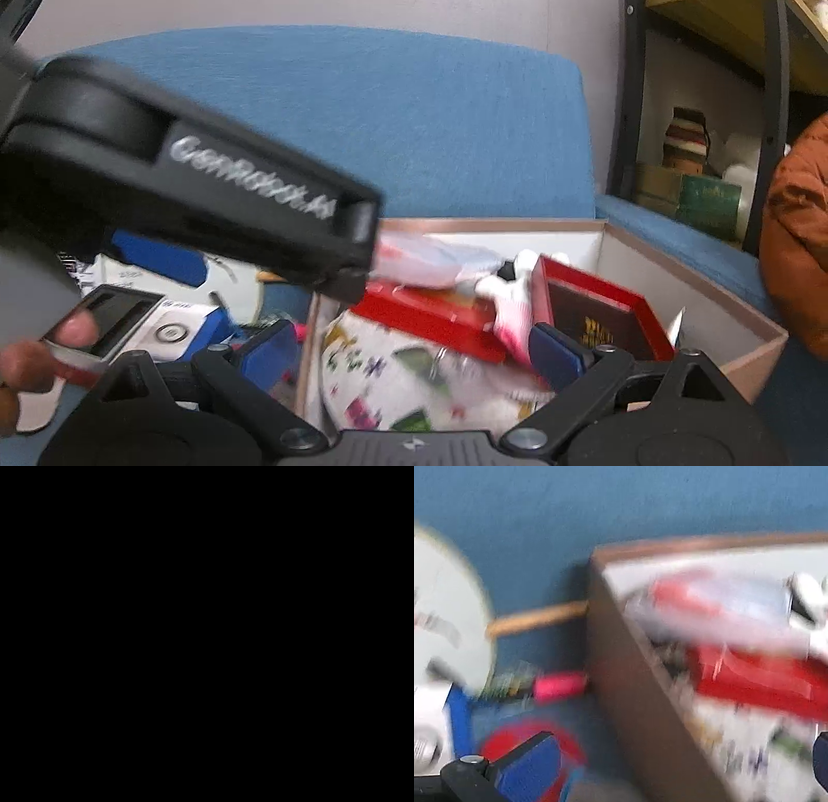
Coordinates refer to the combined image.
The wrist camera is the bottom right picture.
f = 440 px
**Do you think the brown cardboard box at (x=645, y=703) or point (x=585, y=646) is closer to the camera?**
The brown cardboard box at (x=645, y=703) is closer.

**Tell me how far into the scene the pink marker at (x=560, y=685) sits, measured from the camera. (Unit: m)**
It's 0.349 m away.

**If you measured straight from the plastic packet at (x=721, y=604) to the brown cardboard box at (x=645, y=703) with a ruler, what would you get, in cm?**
7.6 cm

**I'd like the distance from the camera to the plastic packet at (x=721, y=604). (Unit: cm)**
It's roughly 25.8 cm from the lens.

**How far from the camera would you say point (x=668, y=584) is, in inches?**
The depth is 10.6 in.

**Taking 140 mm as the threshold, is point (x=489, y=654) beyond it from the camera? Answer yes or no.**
Yes

